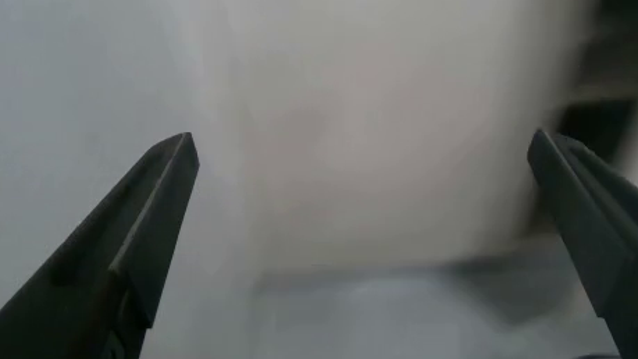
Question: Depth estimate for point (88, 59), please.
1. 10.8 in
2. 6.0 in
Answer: 1. 10.8 in

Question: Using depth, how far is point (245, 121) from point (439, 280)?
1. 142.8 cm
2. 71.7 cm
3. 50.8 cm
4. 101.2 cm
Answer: 3. 50.8 cm

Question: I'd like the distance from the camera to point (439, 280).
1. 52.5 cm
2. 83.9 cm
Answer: 2. 83.9 cm

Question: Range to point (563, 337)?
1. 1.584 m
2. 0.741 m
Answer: 2. 0.741 m

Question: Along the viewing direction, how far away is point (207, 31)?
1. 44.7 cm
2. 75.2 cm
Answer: 1. 44.7 cm

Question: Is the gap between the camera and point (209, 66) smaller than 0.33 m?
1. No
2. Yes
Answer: 1. No

